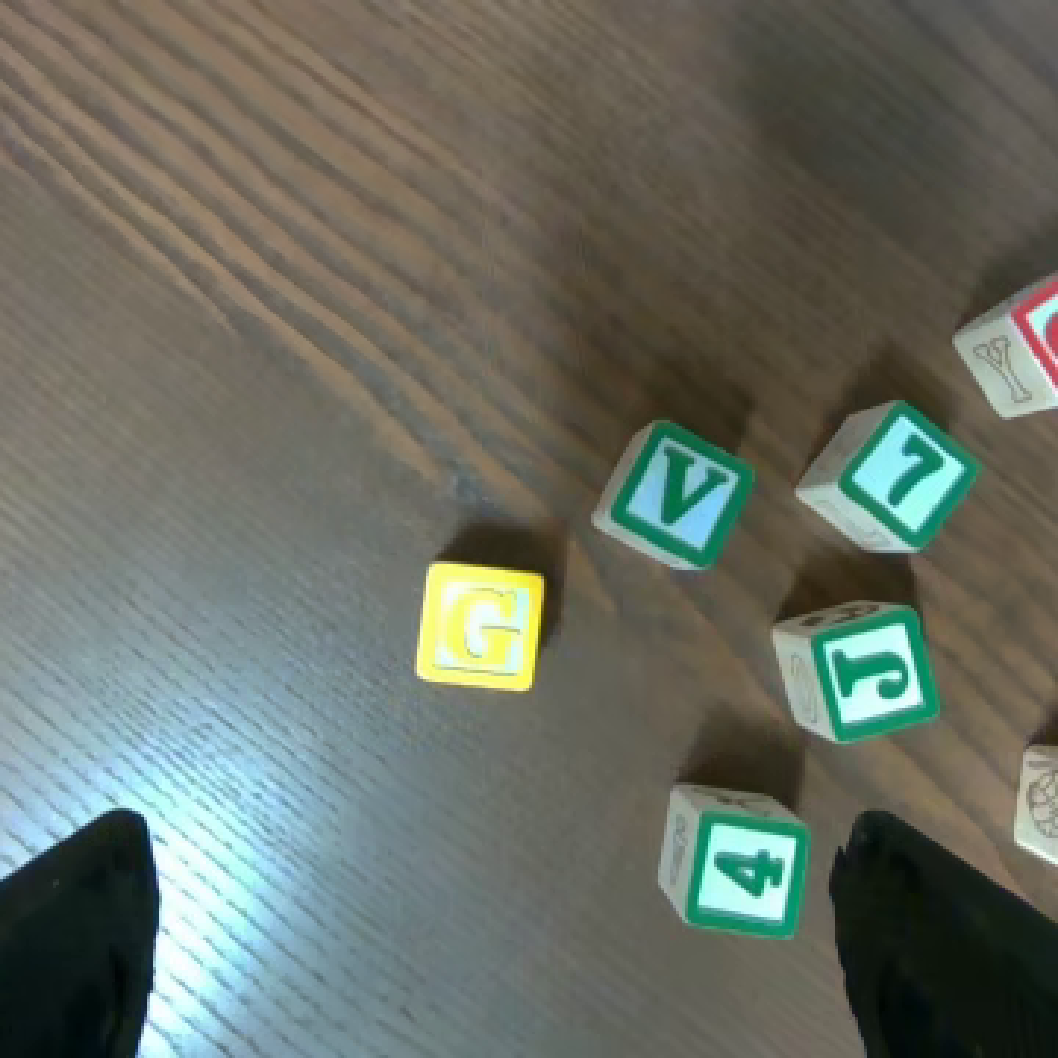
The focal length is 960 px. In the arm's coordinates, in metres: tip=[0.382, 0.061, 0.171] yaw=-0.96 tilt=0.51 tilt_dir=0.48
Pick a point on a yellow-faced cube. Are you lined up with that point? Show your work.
Yellow-faced cube: at (477, 636)
Going straight down, the gripper lands at: (438, 679)
Gap right in the picture ≈ 0.009 m
Gap up in the picture ≈ 0.014 m
Picture right, in the arm's axes = (cos(yaw), sin(yaw)) = (cos(-0.96), sin(-0.96)) = (0.574, -0.819)
Picture up, in the arm's axes = (-sin(yaw), cos(yaw)) = (0.819, 0.574)
Move = gap right × picture right + gap up × picture up = 0.009 × (0.574, -0.819) + 0.014 × (0.819, 0.574) = (0.017, 0.001) m
New position = tip + move = (0.382, 0.061) + (0.017, 0.001) = (0.399, 0.062) m
Length of the move = √(0.017² + 0.001²) = 0.017 m
Lined up (within 0.02 m)? 0.017 < 0.02, so yes
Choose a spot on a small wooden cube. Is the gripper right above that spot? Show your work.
Small wooden cube: at (733, 856)
Going straight down, the gripper lands at: (438, 679)
Gap right in the picture ≈ 0.076 m
Gap up in the picture ≈ -0.042 m
Picture right, in the arm's axes = (cos(yaw), sin(yaw)) = (cos(-0.96), sin(-0.96)) = (0.574, -0.819)
Picture up, in the arm's axes = (-sin(yaw), cos(yaw)) = (0.819, 0.574)
Move = gap right × picture right + gap up × picture up = 0.076 × (0.574, -0.819) + (-0.042) × (0.819, 0.574) = (0.009, -0.086) m
New position = tip + move = (0.382, 0.061) + (0.009, -0.086) = (0.391, -0.025) m
Length of the move = √(0.009² + (-0.086)²) = 0.086 m
Lined up (within 0.02 m)? 0.086 ≥ 0.02, so no
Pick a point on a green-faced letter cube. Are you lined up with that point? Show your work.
Green-faced letter cube: at (850, 648)
Going straight down, the gripper lands at: (438, 679)
Gap right in the picture ≈ 0.106 m
Gap up in the picture ≈ 0.012 m
Picture right, in the arm's axes = (cos(yaw), sin(yaw)) = (cos(-0.96), sin(-0.96)) = (0.574, -0.819)
Picture up, in the arm's axes = (-sin(yaw), cos(yaw)) = (0.819, 0.574)
Move = gap right × picture right + gap up × picture up = 0.106 × (0.574, -0.819) + 0.012 × (0.819, 0.574) = (0.071, -0.080) m
New position = tip + move = (0.382, 0.061) + (0.071, -0.080) = (0.453, -0.019) m
Length of the move = √(0.071² + (-0.080)²) = 0.107 m
Lined up (within 0.02 m)? 0.107 ≥ 0.02, so no
